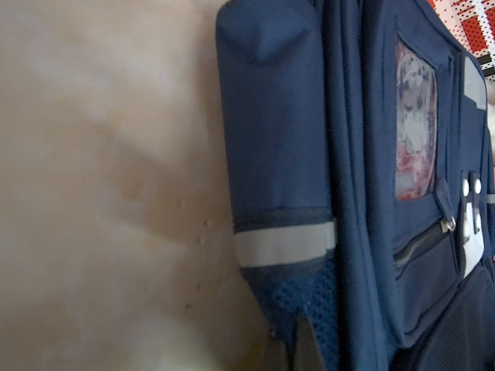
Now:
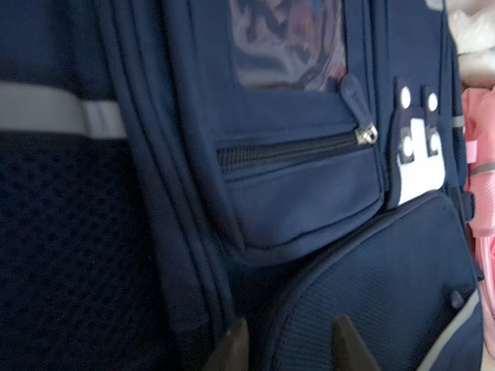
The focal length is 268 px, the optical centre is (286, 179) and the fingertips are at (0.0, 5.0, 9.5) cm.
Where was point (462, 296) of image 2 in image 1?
out of view
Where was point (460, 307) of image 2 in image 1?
out of view
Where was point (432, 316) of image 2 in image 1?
out of view
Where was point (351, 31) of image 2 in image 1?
[440, 141]
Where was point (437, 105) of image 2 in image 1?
[480, 189]
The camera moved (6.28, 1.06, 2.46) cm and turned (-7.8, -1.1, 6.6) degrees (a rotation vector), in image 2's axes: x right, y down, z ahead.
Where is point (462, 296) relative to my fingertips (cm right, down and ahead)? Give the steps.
Same point in image 1: out of view, so can't triangulate
Estimated depth ≈ 21.5 cm
Right of the camera ≈ 14.1 cm
Down from the camera ≈ 8.9 cm
Offset = (right, down, depth) − fingertips = (14.1, 8.9, 21.5) − (0.0, 5.0, 9.5) = (14.1, 3.9, 12.0) cm
If I closed now, would that point be between the fingertips? no
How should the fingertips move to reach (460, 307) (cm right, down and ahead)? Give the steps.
Same point in image 1: out of view, so can't triangulate
Estimated depth ≈ 20.8 cm
Right of the camera ≈ 13.5 cm
Down from the camera ≈ 9.3 cm
Offset = (right, down, depth) − fingertips = (13.5, 9.3, 20.8) − (0.0, 5.0, 9.5) = (13.5, 4.3, 11.3) cm
If I closed now, would that point be between the fingertips? no
